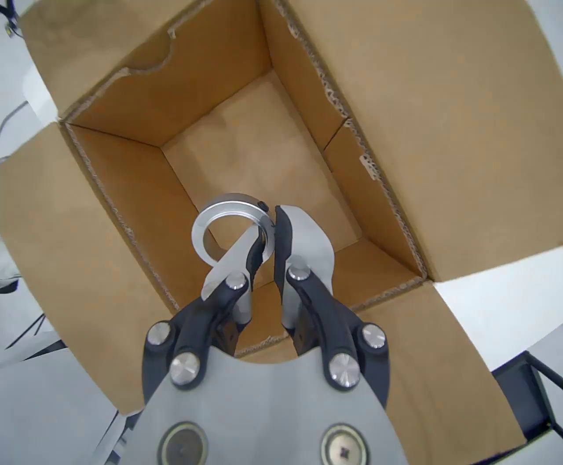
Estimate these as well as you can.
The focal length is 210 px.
Depth of the surface at (49,197) from the viewer (centimeters)? Number only.
19.5

Quick one: depth of the surface at (462,53) (centimeters)? Number only.
11.8

Guess how far the surface at (349,314) is from the lens. In centimeters, please. Number only.
7.5

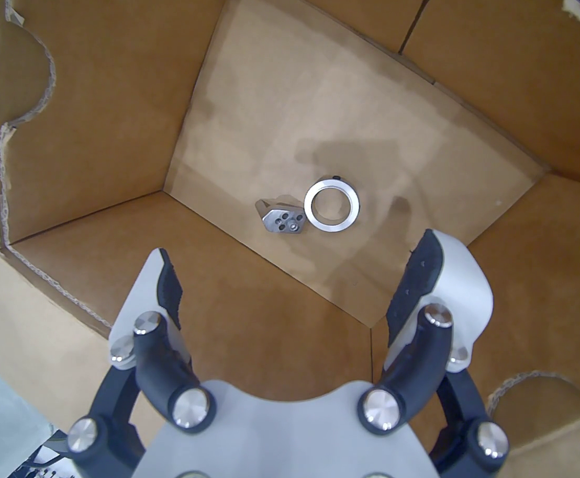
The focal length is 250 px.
Depth of the surface at (88,237) from the viewer (centimeters)? Number only.
19.6

Quick one: depth of the small metal block at (281,220) (centimeters)? Number only.
24.1

Guess how far the surface at (491,74) is from the lens. In centimeters, please. Number only.
11.3

